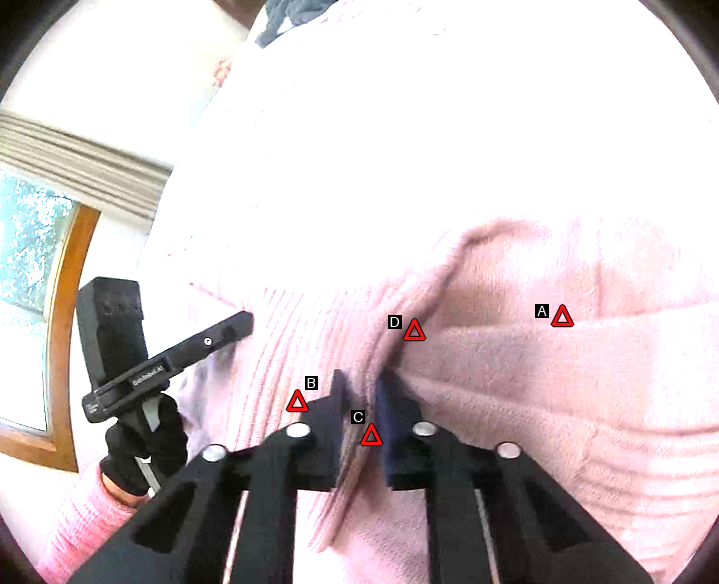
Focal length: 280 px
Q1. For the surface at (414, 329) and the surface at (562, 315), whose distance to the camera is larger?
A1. the surface at (414, 329)

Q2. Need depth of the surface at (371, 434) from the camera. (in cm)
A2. about 11.5 centimetres

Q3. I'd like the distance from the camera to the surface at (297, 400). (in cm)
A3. about 15.0 centimetres

